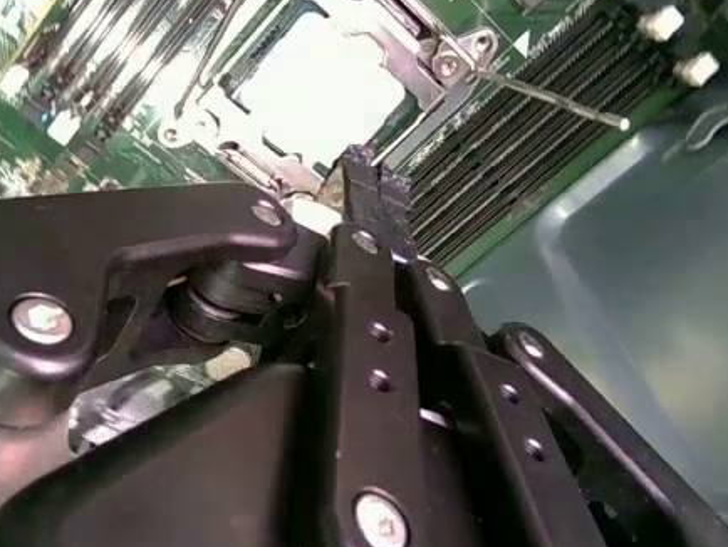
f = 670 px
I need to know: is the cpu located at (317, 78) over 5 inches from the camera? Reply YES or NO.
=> YES
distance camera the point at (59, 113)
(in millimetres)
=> The camera is 203 millimetres from the point at (59, 113).
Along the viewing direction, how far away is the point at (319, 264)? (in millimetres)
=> Approximately 116 millimetres.
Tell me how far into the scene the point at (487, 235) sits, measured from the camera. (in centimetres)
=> Somewhere near 25.5 centimetres.
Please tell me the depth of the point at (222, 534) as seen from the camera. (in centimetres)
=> Its depth is about 6.2 centimetres.
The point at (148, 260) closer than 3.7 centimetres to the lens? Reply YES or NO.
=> NO
